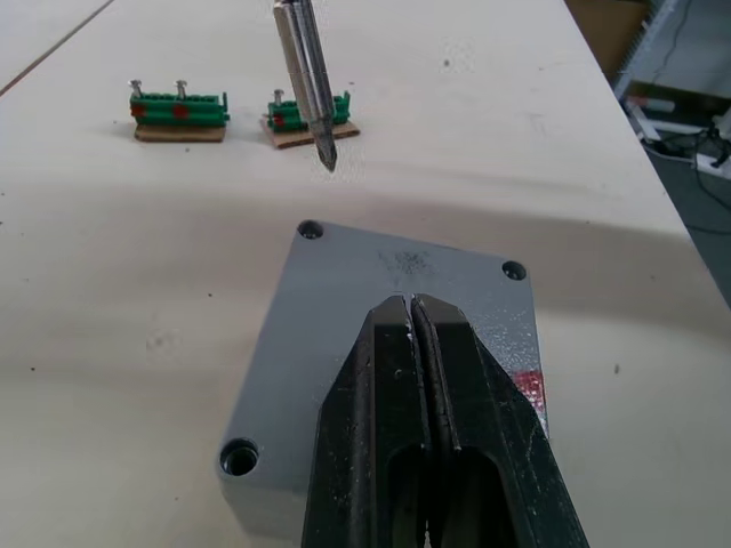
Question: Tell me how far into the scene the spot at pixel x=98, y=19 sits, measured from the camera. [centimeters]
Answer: The spot at pixel x=98, y=19 sits about 30.4 centimeters away.

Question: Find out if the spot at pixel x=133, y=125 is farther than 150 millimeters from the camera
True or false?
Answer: true

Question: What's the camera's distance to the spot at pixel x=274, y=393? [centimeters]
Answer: I'd say 9.9 centimeters.

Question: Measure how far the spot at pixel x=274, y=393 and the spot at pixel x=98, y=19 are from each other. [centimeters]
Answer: Roughly 33.0 centimeters.

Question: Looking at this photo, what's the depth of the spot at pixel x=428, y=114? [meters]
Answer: I'd say 0.288 meters.

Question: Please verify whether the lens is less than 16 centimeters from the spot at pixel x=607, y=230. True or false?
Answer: false

